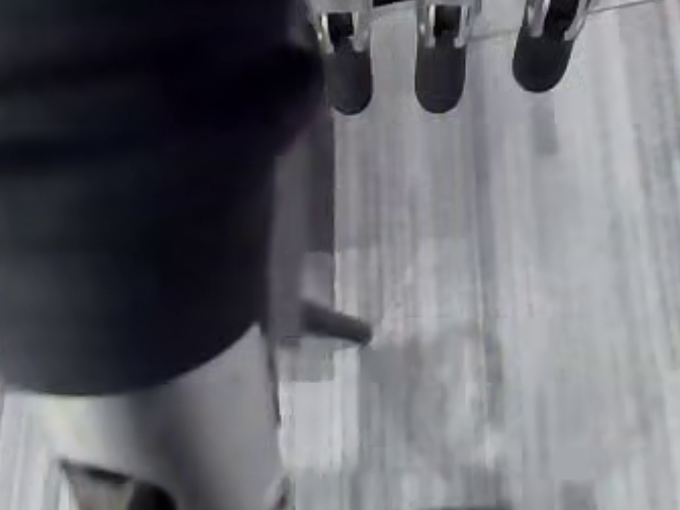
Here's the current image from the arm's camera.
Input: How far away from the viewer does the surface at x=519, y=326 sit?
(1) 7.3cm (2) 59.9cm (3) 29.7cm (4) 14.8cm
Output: 2
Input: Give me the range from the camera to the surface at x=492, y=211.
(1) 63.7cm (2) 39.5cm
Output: 1
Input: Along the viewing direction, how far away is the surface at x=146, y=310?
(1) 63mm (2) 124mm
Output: 1
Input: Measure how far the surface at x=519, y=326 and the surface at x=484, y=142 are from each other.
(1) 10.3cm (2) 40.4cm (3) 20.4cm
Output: 3
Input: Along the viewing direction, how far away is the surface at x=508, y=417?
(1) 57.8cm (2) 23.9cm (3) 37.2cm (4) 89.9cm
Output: 1
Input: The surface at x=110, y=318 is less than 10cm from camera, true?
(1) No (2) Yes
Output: 2
